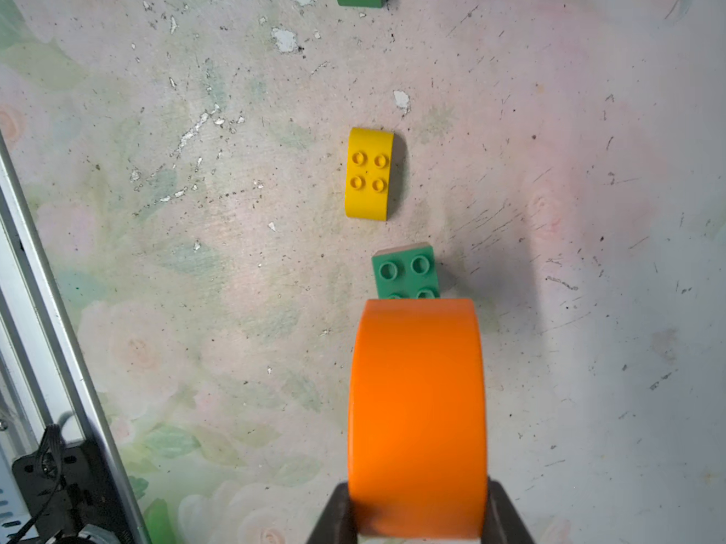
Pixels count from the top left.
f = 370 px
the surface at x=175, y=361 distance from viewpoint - 34 cm
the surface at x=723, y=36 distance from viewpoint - 26 cm
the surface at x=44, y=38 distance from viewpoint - 31 cm
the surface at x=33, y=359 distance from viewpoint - 35 cm
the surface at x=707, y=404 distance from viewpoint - 30 cm
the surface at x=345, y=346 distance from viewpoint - 32 cm
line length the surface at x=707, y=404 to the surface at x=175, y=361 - 48 cm
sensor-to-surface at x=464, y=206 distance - 30 cm
